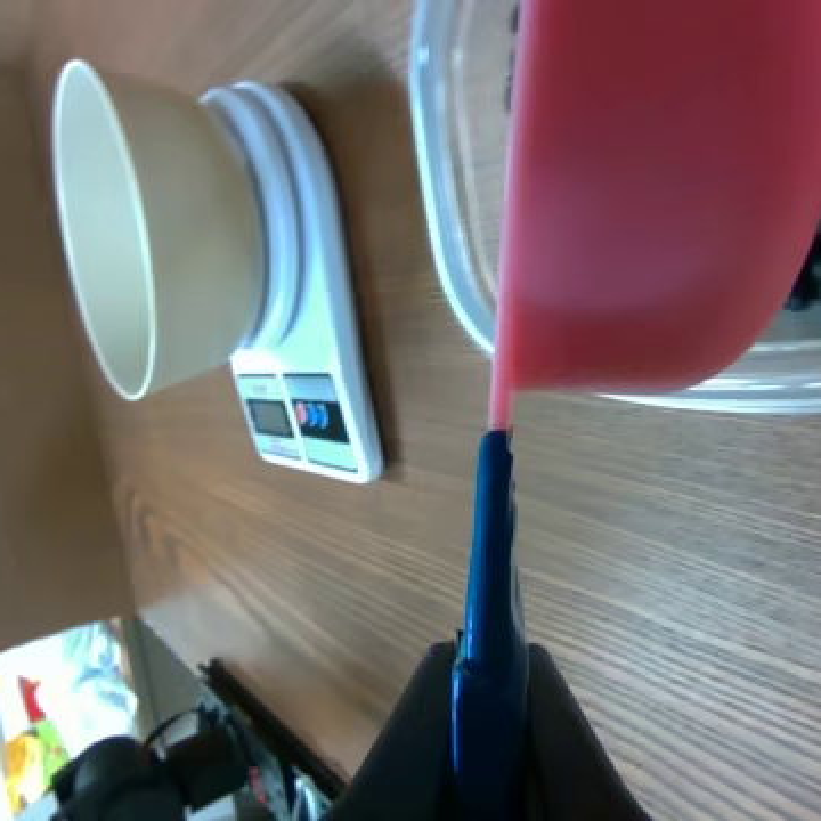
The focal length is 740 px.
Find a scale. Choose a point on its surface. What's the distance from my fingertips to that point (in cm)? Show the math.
Where the fingertips would meet: pixel (490, 680), depth ≈ 9.5 cm
Scale: pixel (299, 375), depth ≈ 41.0 cm
Ahead = object depth - fingertip depth = 41.0 - 9.5 = 31.5 cm
Right of the fingertips ≈ -10.6 cm
Down from the fingertips ≈ -5.3 cm
Total distance = sqrt(ahead^2 + right^2 + down^2) = sqrt(31.5^2 + (-10.6)^2 + (-5.3)^2) = 33.7 cm
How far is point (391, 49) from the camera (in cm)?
32.2
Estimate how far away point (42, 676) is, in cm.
228.9
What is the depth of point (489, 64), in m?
0.193
